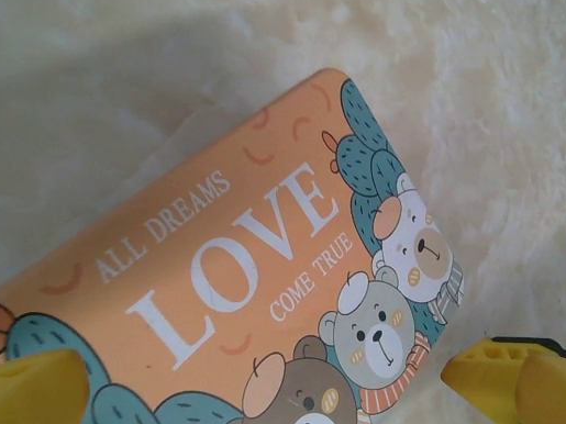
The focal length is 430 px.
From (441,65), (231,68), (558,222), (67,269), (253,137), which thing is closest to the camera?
(67,269)

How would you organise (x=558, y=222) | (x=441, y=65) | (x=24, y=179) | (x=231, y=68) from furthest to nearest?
(x=558, y=222) → (x=441, y=65) → (x=231, y=68) → (x=24, y=179)

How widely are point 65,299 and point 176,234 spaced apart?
0.036 meters

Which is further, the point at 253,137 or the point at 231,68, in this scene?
the point at 231,68

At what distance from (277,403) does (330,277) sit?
1.94 inches

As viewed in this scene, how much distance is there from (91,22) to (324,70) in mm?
112

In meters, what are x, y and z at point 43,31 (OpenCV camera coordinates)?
(-0.104, -0.079, 0.191)

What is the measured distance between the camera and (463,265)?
0.323m

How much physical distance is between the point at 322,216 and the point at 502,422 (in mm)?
185

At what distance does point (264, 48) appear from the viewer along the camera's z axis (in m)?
0.250

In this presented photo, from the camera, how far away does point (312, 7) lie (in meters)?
0.273

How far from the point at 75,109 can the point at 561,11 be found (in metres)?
0.508

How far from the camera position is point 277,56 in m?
0.255

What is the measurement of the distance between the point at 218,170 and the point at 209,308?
0.149ft

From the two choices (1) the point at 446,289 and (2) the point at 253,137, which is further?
(1) the point at 446,289

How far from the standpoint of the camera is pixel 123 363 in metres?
0.125

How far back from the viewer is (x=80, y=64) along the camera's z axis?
0.648 ft

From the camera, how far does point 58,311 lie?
0.118m

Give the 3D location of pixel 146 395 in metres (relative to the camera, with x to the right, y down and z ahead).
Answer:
(-0.040, 0.054, 0.127)

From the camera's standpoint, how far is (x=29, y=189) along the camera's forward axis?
0.596 feet

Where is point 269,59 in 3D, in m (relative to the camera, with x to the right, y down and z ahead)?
(-0.007, -0.088, 0.251)

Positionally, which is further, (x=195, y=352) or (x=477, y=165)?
(x=477, y=165)

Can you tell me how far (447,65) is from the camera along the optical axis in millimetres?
341
